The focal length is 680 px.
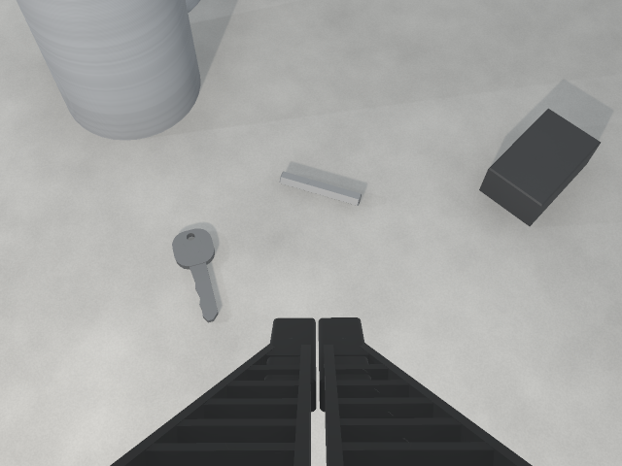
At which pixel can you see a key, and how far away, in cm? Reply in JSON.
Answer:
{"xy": [197, 264], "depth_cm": 31.2}

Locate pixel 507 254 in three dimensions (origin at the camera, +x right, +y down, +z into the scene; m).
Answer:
(0.092, 0.010, 0.320)

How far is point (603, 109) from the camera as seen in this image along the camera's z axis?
361 mm

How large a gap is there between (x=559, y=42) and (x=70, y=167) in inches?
10.84

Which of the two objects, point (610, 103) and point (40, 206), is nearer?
point (40, 206)

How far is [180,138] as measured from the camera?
0.35 metres

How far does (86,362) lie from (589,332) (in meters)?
0.22

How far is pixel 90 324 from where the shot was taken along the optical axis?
0.30m

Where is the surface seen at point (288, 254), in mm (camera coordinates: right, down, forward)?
(-11, 10, 318)

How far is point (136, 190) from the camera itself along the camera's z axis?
334mm

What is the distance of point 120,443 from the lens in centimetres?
27.6

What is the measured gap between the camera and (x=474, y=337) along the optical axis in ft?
0.98

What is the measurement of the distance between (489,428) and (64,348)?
7.28 inches

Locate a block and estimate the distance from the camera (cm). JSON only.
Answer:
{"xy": [538, 166], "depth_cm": 31.9}

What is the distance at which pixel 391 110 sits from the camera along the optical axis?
360 millimetres

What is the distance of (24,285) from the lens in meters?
0.31

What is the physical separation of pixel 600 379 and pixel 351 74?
0.648 feet
